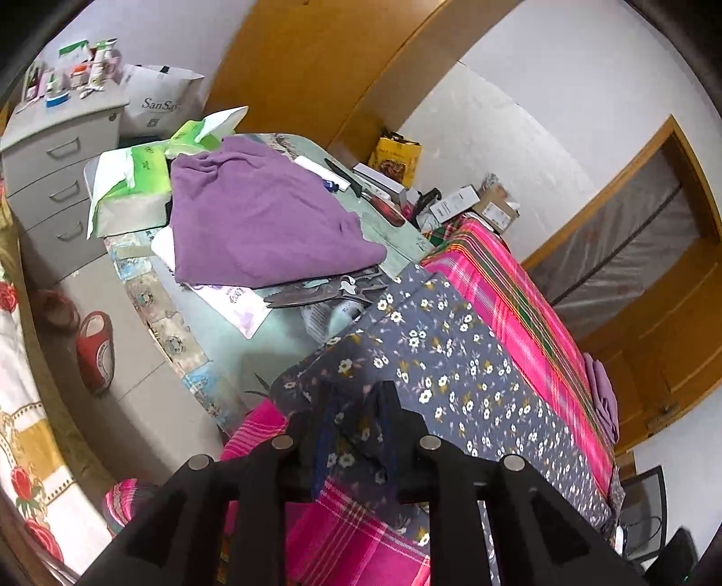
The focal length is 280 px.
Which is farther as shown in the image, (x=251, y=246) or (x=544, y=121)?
(x=544, y=121)

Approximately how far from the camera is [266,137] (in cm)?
53.1

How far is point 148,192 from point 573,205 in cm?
155.5

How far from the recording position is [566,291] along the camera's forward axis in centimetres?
143.1

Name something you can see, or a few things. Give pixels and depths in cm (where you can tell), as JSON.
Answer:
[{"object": "red slipper", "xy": [95, 352]}, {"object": "purple garment", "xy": [262, 217], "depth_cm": 30.5}, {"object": "folded lilac cloth", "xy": [603, 392]}, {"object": "pink plaid blanket", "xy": [519, 293], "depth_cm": 45.0}, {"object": "grey drawer cabinet", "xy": [54, 149]}]

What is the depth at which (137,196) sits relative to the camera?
0.202 m

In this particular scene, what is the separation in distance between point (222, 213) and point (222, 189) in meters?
0.041

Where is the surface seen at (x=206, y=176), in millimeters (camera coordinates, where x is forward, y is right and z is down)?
(262, -180, -166)

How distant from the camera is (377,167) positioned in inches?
47.72

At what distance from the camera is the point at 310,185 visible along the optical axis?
38.6 centimetres

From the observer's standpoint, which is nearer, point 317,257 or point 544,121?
point 317,257

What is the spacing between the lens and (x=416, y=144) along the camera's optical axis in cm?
116.5

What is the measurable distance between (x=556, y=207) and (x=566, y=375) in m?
1.077

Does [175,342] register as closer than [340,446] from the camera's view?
No

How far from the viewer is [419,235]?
0.633 m

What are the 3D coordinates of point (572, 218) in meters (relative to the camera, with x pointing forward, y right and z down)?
(1.008, 1.074, -0.490)

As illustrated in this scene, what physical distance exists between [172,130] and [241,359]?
45.19 inches

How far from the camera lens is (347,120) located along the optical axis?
78.2 centimetres
